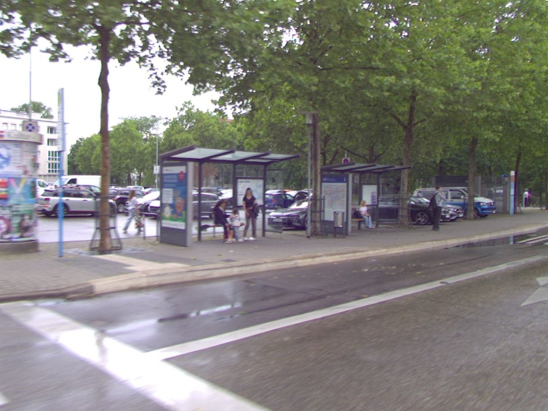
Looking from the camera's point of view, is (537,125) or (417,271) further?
(537,125)

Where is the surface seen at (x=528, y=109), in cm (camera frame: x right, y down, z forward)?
(1397, -514, 2733)

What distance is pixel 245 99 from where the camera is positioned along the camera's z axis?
53.0 ft

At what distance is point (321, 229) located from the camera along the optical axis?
17.5 m

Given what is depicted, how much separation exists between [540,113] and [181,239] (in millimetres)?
19523

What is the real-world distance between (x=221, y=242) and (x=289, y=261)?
371 cm

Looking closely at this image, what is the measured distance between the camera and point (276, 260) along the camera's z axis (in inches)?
395

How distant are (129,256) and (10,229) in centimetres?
311

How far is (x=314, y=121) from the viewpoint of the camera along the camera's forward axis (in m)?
17.1

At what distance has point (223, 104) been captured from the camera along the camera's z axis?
61.5ft

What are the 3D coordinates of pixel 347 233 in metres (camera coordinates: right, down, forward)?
(2.71, 1.01, 17.80)

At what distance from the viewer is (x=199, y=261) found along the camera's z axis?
9.19m

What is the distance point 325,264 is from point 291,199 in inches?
936

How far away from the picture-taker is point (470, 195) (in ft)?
98.3

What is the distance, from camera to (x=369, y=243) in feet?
45.6

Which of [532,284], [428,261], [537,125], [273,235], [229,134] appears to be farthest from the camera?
[229,134]

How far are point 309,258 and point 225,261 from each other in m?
2.37

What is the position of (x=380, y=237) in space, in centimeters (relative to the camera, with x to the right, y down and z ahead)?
(364, 105, 1648)

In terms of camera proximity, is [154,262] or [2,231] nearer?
[154,262]

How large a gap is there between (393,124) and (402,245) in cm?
1091

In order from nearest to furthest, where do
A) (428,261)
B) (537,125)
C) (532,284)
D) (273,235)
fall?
1. (532,284)
2. (428,261)
3. (273,235)
4. (537,125)

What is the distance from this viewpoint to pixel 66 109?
9.47 metres
